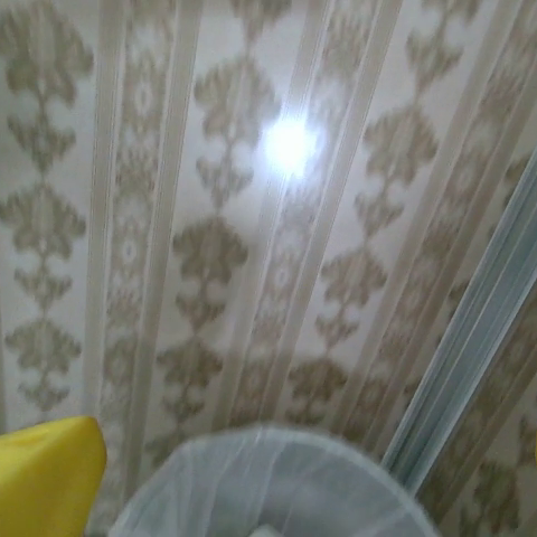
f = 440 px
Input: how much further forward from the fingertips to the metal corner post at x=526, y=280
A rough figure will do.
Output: 30 cm
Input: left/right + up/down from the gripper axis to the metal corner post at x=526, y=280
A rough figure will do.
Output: right: 20 cm, down: 12 cm
